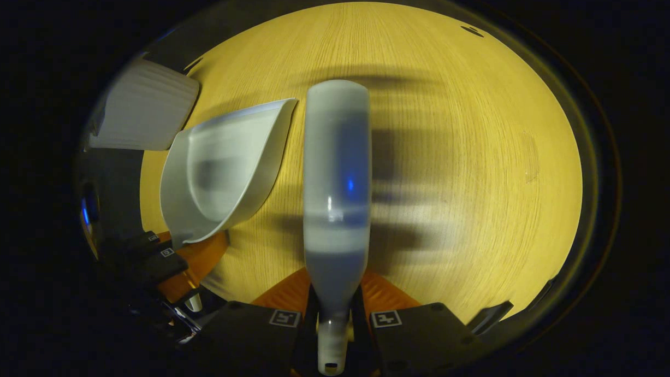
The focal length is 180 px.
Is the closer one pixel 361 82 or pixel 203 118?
pixel 361 82

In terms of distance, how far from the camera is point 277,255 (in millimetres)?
162

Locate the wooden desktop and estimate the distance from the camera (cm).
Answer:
(474, 157), 10.6 cm

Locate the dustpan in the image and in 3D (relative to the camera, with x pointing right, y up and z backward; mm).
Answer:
[223,168], at (-129, 28, -173)

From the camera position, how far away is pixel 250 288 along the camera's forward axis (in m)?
0.181

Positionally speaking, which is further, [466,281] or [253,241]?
[253,241]

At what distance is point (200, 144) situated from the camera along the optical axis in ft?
0.601

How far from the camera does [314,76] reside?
0.456 feet

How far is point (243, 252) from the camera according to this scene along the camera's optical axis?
176 millimetres

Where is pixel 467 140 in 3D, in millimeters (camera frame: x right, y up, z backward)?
(107, 45, -107)

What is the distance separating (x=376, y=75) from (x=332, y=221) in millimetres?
144

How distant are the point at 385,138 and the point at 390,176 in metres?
0.033

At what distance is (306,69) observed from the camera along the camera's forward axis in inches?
5.48

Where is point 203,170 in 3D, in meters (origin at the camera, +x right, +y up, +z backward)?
(-0.175, 0.029, -0.184)

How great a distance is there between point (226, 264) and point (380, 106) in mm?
281

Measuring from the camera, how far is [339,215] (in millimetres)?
85

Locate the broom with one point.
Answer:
(337, 178)

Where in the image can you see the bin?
(144,107)

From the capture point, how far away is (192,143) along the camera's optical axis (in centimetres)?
18.8

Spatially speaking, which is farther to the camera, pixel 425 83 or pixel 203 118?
pixel 203 118
